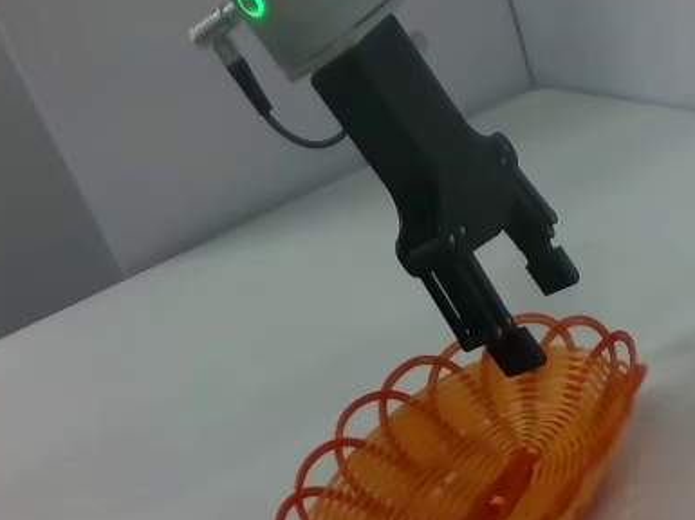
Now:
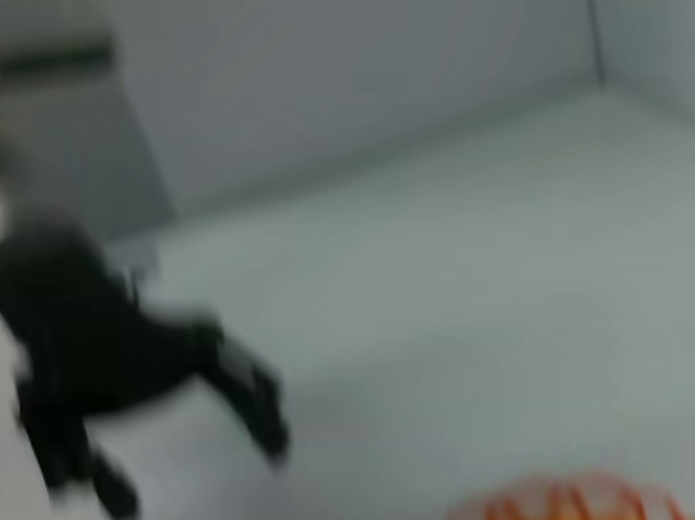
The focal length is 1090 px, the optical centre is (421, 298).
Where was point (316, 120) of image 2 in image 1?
[258, 166]
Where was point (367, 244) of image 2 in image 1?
[319, 263]
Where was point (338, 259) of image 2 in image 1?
[291, 280]
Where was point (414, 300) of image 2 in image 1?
[371, 297]
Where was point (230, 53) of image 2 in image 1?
[162, 104]
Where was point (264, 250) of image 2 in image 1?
[215, 287]
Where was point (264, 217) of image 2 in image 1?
[213, 263]
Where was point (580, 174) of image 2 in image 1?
[527, 170]
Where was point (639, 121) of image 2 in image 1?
[580, 121]
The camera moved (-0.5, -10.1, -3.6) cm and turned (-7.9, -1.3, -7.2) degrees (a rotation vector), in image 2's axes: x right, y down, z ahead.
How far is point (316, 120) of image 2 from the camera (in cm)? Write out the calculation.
Match in image 1: (258, 166)
Lens distortion: small
Corrected for the turn = (258, 166) rotated by (7.9, 1.3, 7.2) degrees = (307, -8)
Parallax in y = -8 − 120 = -128 px
Pixels from centre = -8 − 298 = -306 px
Depth = (focal length × move down − pixels from centre × move ahead) / parallax = (1090 × (-10.1) − (-306) × (-3.6)) / (-128) = (-11009 − 1101.6) / (-128) = -12110.6 / (-128) = 94.6 cm
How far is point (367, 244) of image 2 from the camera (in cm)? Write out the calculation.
Match in image 1: (319, 263)
Lens distortion: small
Corrected for the turn = (319, 263) rotated by (7.9, 1.3, 7.2) degrees = (357, 100)
Parallax in y = 100 − 244 = -144 px
Pixels from centre = 100 − 298 = -198 px
Depth = (focal length × move down − pixels from centre × move ahead) / parallax = (1090 × (-10.1) − (-198) × (-3.6)) / (-144) = (-11009 − 712.8) / (-144) = -11721.8 / (-144) = 81.4 cm
